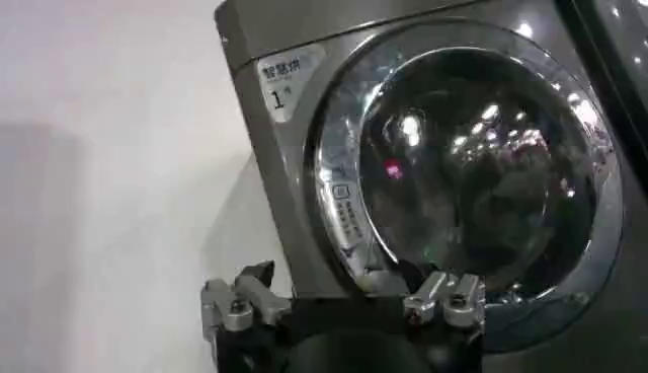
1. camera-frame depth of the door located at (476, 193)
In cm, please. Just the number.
63.0
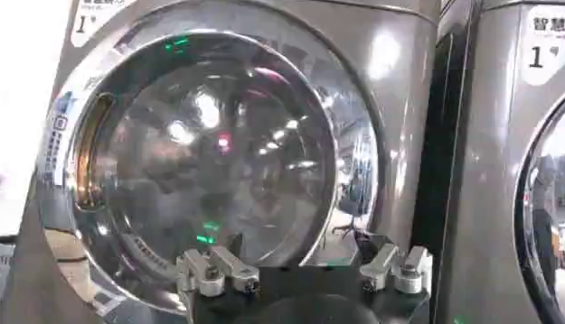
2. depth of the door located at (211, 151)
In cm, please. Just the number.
53.1
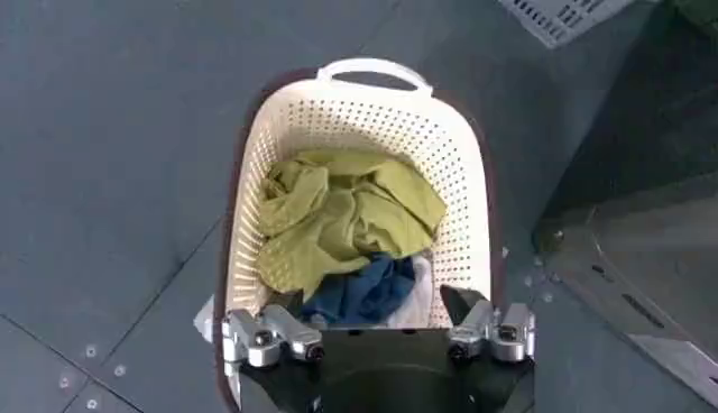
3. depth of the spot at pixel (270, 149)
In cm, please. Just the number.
50.1
